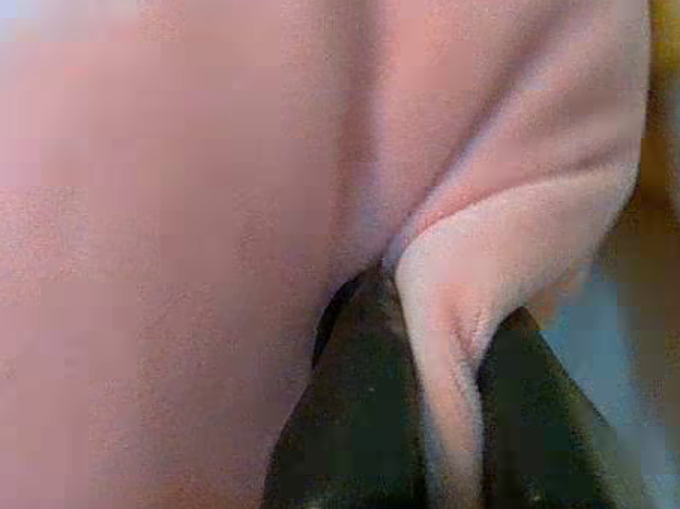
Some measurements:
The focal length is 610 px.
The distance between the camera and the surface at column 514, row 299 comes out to 7.7 cm.
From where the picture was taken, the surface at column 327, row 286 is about 8.9 cm away.
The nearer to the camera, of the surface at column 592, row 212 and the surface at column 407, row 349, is the surface at column 407, row 349.
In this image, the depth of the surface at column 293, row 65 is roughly 9.0 cm.
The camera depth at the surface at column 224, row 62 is 8.6 cm.
